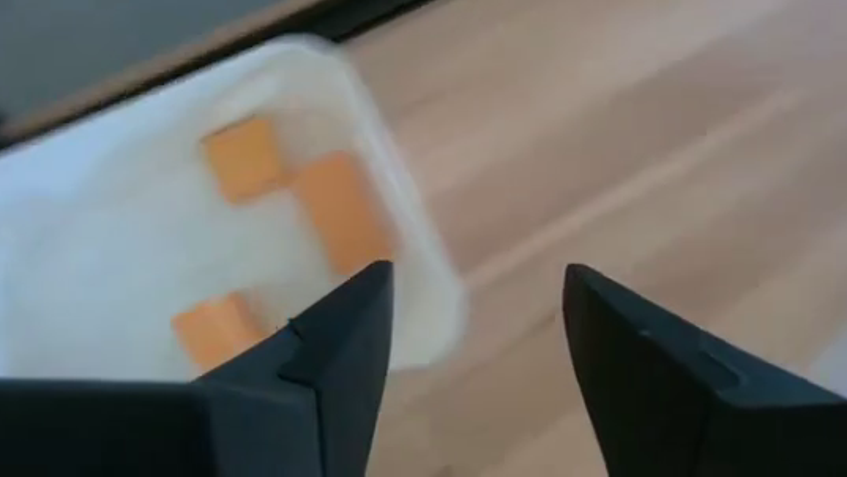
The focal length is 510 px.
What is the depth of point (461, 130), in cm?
27.8
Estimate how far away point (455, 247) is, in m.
0.271
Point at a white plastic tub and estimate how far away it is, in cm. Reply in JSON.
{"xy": [87, 237], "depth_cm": 23.5}
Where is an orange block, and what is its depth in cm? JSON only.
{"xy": [332, 190], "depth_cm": 25.6}
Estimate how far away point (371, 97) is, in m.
0.272
